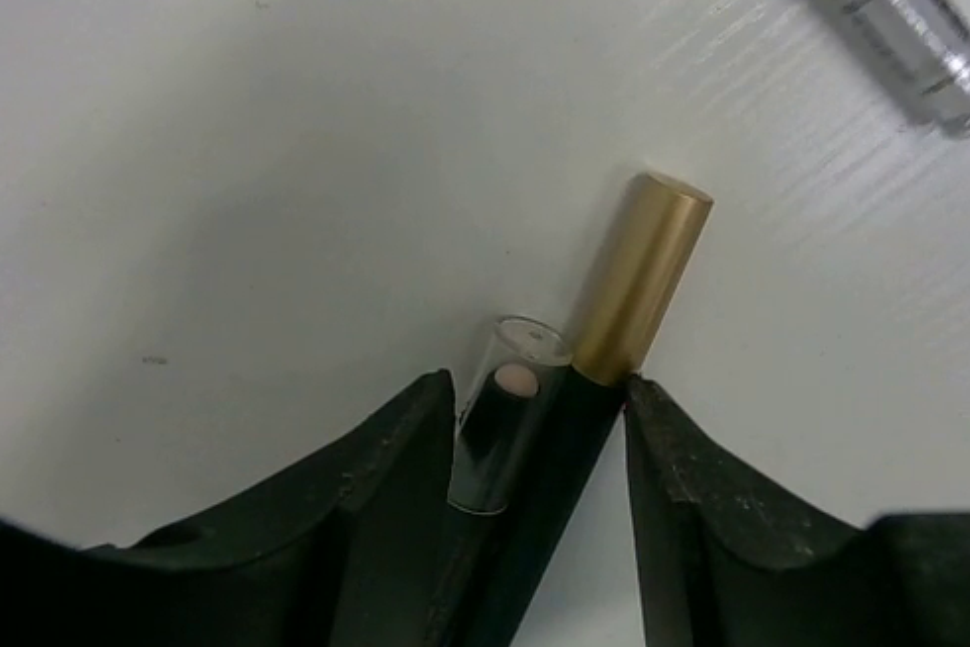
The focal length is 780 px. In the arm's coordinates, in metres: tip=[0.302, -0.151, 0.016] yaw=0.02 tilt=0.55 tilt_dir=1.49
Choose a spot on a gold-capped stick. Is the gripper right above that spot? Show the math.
Gold-capped stick: at (571, 469)
Spot straight below the gripper: (538, 388)
Gap right in the image ≈ 0.006 m
Gap up in the image ≈ -0.016 m
Image right, in the arm's axes = (cos(yaw), sin(yaw)) = (cos(0.02), sin(0.02)) = (1.000, 0.020)
Image up, in the arm's axes = (-sin(yaw), cos(yaw)) = (-0.020, 1.000)
Move = gap right × image right + gap up × image up = 0.006 × (1.000, 0.020) + (-0.016) × (-0.020, 1.000) = (0.006, -0.016) m
Goal = tip + move = (0.302, -0.151) + (0.006, -0.016) = (0.308, -0.167) m
Length of the move = √(0.006² + (-0.016)²) = 0.017 m
Lined up (within 0.02 m)? 0.017 < 0.02, so yes
